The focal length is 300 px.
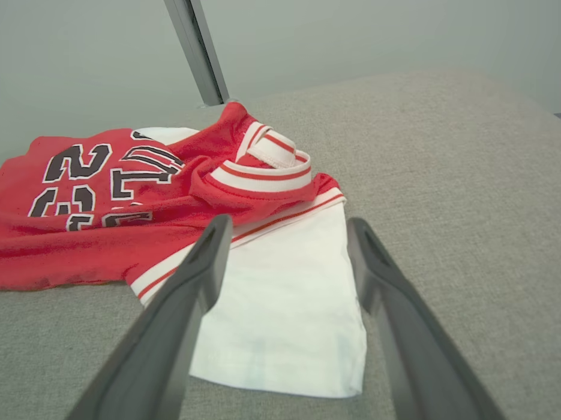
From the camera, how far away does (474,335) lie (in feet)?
0.51

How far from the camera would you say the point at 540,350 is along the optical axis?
0.14m

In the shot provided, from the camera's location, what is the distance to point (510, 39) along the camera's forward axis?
23.79 inches

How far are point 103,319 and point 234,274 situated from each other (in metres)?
0.09

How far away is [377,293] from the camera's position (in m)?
0.08

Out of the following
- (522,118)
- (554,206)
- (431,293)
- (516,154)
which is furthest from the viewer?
(522,118)

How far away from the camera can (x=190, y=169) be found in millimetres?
226

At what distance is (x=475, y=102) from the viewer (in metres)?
0.31

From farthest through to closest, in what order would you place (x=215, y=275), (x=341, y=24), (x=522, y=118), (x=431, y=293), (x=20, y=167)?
(x=341, y=24), (x=20, y=167), (x=522, y=118), (x=431, y=293), (x=215, y=275)

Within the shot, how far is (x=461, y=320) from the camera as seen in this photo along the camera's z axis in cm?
16.3

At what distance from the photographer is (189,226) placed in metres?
0.21

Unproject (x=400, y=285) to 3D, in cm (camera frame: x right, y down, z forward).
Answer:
(3.1, 2.0, 7.6)

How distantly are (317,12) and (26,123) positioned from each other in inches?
29.39

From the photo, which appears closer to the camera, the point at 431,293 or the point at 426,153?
the point at 431,293

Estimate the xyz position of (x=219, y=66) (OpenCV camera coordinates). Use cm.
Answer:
(-13.6, -32.0, 65.9)

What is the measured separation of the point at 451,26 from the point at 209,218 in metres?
0.69

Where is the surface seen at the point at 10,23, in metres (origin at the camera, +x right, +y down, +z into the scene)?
(-0.545, -0.376, 0.580)

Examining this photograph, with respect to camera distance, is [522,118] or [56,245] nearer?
[56,245]

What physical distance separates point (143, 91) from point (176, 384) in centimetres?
75.7

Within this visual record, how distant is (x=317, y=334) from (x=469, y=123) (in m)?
0.26

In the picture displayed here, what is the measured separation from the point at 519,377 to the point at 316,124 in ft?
0.88

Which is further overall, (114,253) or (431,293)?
(114,253)

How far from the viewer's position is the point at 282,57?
0.65m
